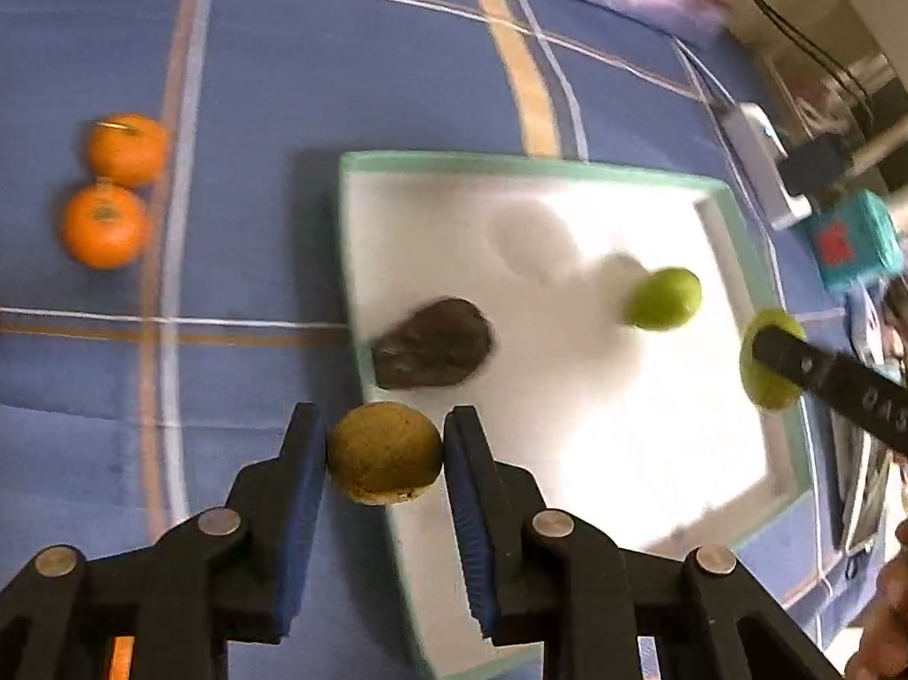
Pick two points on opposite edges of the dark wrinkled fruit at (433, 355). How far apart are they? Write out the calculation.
True span ~ 3.3 cm
Opposite edges: (407, 319), (455, 385)
Span in pixels = sqrt((455 - 407)**2 + (385 - 319)**2) = 82 px
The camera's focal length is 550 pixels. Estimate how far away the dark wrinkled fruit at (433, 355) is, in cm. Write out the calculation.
Depth = focal length * true span / span in pixels = 550 * 3.3 / 82 = 22.1 cm
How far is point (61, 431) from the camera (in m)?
0.182
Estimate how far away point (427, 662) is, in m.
0.169
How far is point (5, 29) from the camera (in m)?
0.233
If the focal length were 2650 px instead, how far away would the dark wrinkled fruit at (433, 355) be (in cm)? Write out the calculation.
Depth = focal length * true span / span in pixels = 2650 * 3.3 / 82 = 106.6 cm
